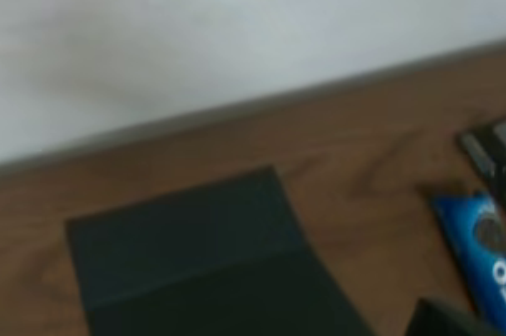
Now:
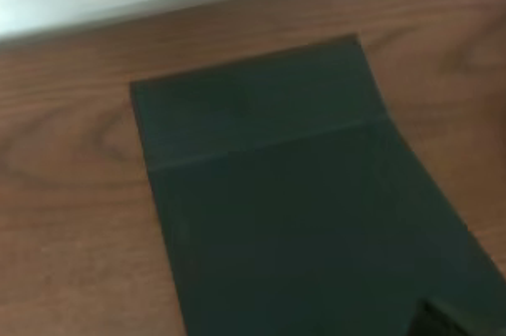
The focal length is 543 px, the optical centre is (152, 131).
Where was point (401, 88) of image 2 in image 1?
[316, 214]
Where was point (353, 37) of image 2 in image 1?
[270, 168]
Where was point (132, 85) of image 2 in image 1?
[66, 223]
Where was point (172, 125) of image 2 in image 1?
[106, 261]
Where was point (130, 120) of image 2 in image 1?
[66, 257]
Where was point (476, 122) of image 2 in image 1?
[384, 242]
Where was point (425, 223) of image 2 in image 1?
out of view
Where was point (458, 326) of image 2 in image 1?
on the gripper
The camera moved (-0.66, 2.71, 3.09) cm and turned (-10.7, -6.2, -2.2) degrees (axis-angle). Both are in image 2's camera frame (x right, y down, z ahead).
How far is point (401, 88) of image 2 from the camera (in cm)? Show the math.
Same point in image 1: (316, 214)
Lens distortion: small
Corrected for the turn = (316, 214) rotated by (10.7, 6.2, 2.2) degrees = (379, 121)
Shift in y = 121 - 88 = 33 px
Pixels from centre = 121 - 131 = -10 px
Depth = (focal length * move down - pixels from centre * move ahead) / shift = (543 * 2.71 - (-10) * 3.09) / 33 = (1471.53 - (-30.9)) / 33 = 1502.43 / 33 = 45.5 cm
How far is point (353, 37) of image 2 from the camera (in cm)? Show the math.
Same point in image 1: (270, 168)
Lens distortion: small
Corrected for the turn = (270, 168) rotated by (10.7, 6.2, 2.2) degrees = (334, 72)
Shift in y = 72 - 37 = 35 px
Pixels from centre = 72 - 131 = -59 px
Depth = (focal length * move down - pixels from centre * move ahead) / shift = (543 * 2.71 - (-59) * 3.09) / 35 = (1471.53 - (-182.31)) / 35 = 1653.84 / 35 = 47.3 cm
